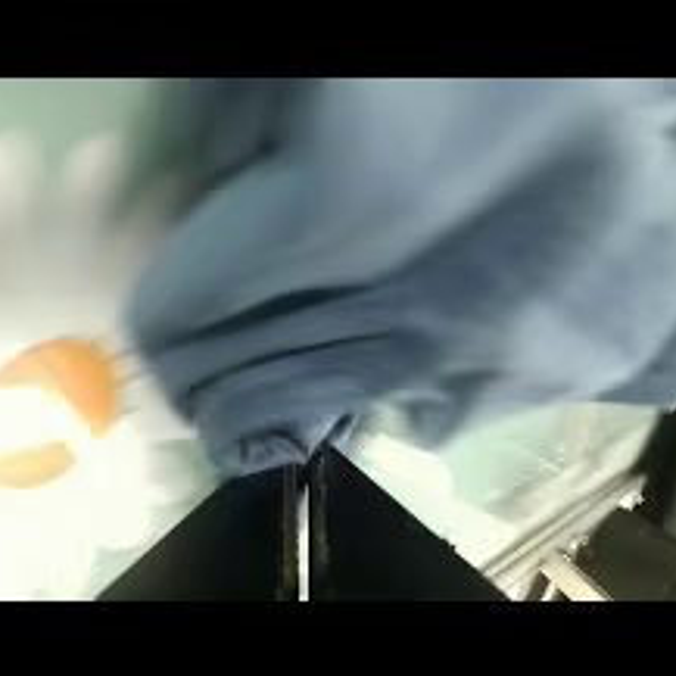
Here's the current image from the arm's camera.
**Question:** camera to the spot at <652, 484> distance pls
(in inches) No need to be exact.
**Answer:** Maybe 28 inches.

**Question:** Could you tell me how far apart the spot at <144, 487> and the spot at <213, 119> really are (inches)? No need to be exact.
**Answer:** I'd say 4 inches.

**Question:** camera to the spot at <10, 506> distance pls
(in inches) No need to be exact.
**Answer:** Close to 7 inches.

**Question:** The spot at <144, 487> — depth (inches)? No need to be exact.
**Answer:** Depth: 8 inches.

**Question:** The spot at <29, 506> — depth (inches)? No need to be exact.
**Answer:** It's about 7 inches away.

